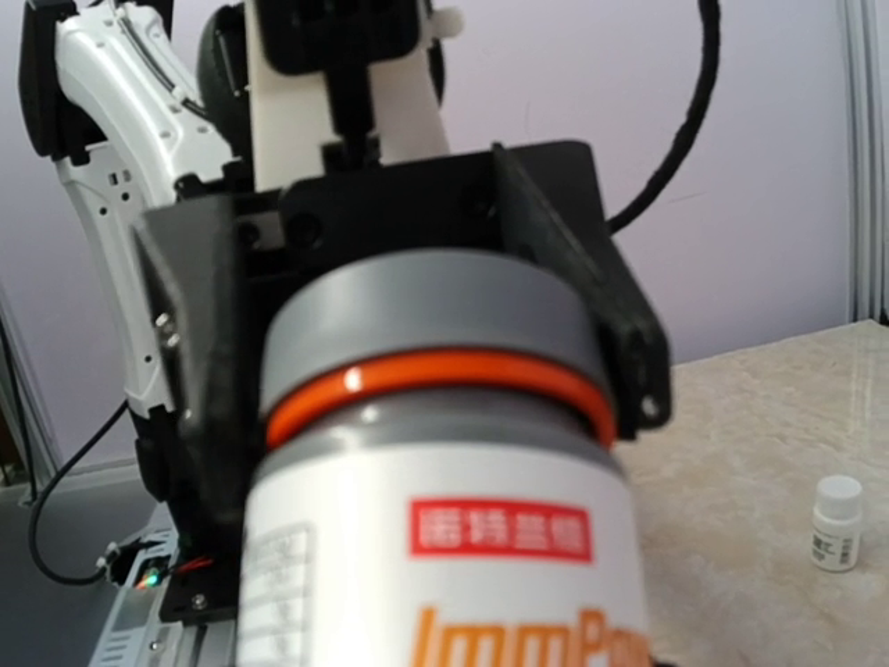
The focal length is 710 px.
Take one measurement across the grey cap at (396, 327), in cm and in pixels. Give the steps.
Real size ≈ 4.6 cm
Opposite edges: (268, 336), (588, 316)
Size in pixels = √((588 - 268)² + (336 - 316)²) = 321 px
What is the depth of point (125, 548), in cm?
59.7
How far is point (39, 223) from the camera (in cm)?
69.2
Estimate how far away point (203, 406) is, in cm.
8.7
